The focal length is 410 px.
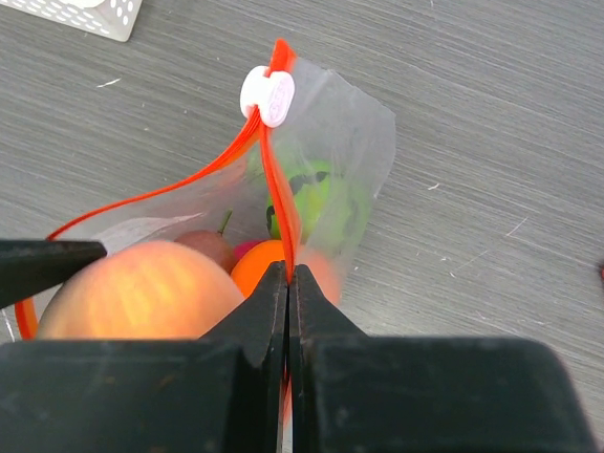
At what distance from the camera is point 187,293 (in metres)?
0.145

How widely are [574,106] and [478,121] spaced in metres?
0.100

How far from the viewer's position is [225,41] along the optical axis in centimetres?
41.1

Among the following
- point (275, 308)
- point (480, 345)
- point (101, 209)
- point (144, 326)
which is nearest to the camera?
point (480, 345)

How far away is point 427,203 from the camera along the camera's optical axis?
1.352 feet

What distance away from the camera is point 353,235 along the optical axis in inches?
16.10

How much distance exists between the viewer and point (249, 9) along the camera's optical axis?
0.413 m

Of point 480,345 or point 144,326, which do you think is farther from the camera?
point 144,326

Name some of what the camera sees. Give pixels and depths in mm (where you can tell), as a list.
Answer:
- light green fruit (325, 200): 408 mm
- orange-red zipper strip (280, 192)

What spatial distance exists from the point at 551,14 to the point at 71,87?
1.622 feet

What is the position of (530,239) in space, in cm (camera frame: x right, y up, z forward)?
(22.8, -1.3, 41.4)

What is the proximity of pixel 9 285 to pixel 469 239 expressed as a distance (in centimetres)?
38.2

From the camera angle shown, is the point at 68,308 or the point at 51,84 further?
the point at 51,84

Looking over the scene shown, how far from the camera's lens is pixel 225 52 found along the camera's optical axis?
1.349ft

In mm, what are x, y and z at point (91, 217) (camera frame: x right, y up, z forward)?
(-208, 9, 402)

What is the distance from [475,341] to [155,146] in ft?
1.360

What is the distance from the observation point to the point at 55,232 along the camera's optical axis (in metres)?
0.396

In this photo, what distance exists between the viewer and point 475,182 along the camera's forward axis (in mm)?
414
